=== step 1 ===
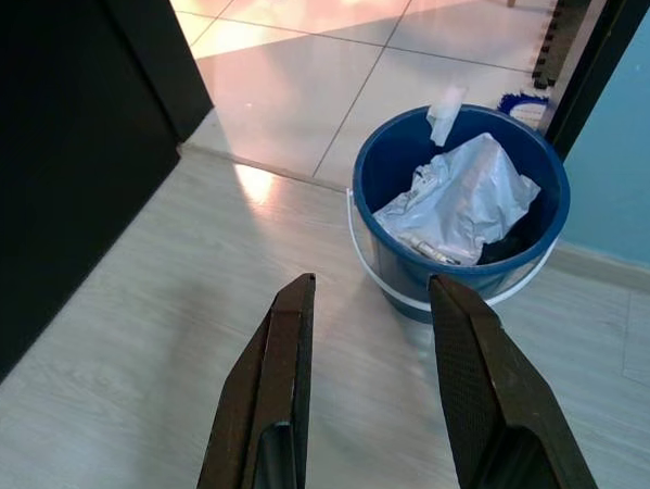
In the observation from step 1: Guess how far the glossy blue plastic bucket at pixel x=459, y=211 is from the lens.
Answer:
674 mm
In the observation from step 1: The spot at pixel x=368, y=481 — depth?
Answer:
675 mm
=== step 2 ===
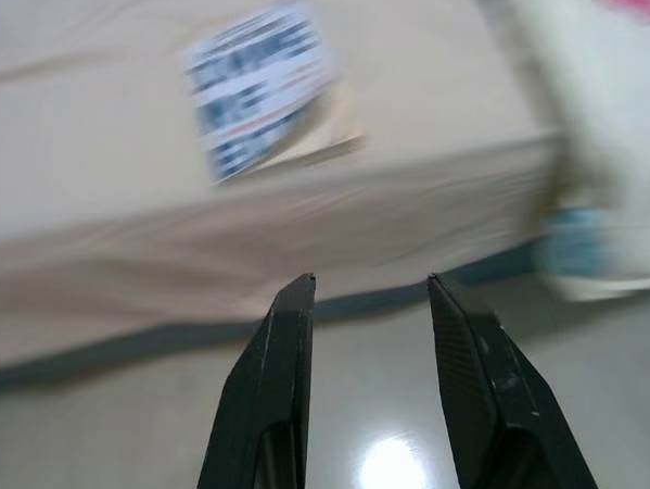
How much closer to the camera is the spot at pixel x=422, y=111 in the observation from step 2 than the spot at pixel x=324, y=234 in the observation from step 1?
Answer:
442 mm
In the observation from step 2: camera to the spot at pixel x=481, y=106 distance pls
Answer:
469 mm
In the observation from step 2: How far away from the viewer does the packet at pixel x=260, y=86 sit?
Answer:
470 mm
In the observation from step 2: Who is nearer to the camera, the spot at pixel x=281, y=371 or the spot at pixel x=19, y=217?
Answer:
the spot at pixel x=281, y=371
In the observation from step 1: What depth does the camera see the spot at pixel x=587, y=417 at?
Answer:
681 mm
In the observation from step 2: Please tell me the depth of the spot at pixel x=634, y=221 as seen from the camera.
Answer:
431 mm
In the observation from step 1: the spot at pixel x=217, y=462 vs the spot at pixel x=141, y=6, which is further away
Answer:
the spot at pixel x=141, y=6
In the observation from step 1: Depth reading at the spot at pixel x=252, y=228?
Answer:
935 mm
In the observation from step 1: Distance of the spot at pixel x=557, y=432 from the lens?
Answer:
65 mm
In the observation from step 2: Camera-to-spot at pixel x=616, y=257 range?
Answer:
449 mm
